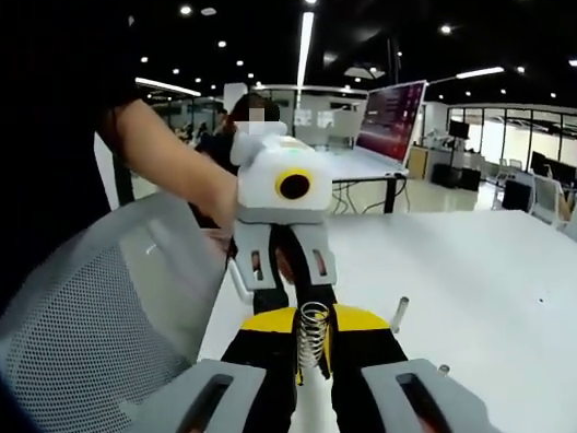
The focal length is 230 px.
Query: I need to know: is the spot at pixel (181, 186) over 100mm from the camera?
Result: yes
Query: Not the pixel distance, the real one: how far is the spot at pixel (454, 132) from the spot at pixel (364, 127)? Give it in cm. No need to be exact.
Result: It's about 454cm.
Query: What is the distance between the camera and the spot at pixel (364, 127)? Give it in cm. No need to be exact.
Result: About 75cm.
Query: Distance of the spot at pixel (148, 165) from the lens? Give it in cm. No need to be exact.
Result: I'd estimate 25cm.
